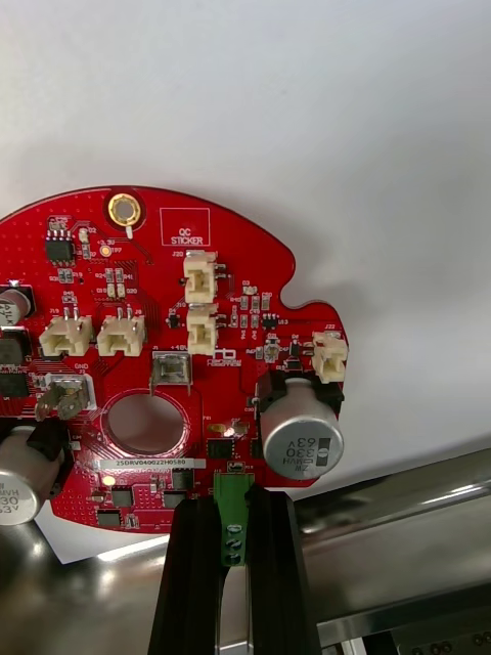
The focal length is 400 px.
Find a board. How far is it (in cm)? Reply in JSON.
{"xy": [76, 256], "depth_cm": 8.4}
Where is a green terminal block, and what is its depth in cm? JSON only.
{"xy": [229, 494], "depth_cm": 9.9}
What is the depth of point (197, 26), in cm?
7.8
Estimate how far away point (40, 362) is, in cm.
9.3
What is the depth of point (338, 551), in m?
0.120
